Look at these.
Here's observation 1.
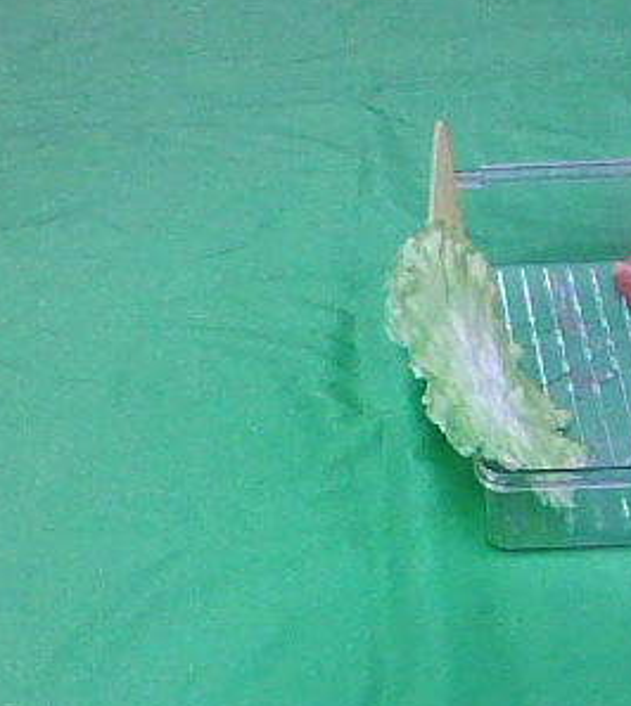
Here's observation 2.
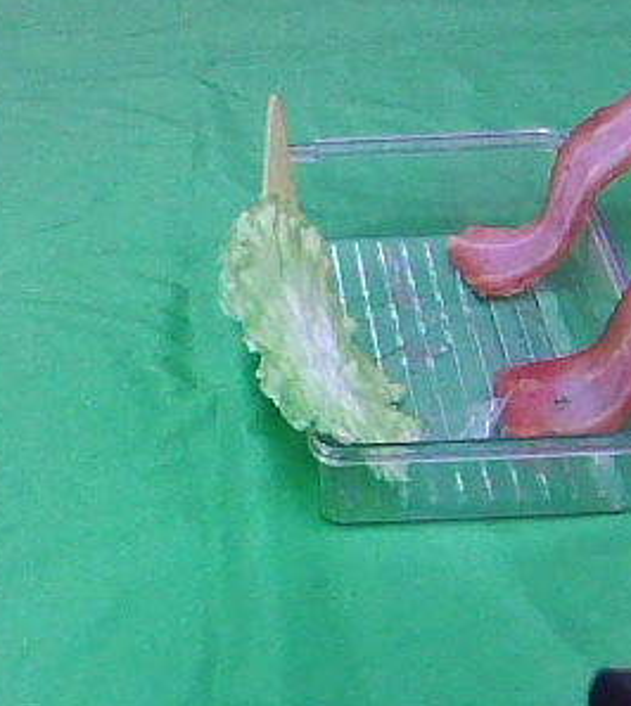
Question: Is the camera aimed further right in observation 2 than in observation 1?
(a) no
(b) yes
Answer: b

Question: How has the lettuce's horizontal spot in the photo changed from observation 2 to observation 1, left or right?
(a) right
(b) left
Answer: a

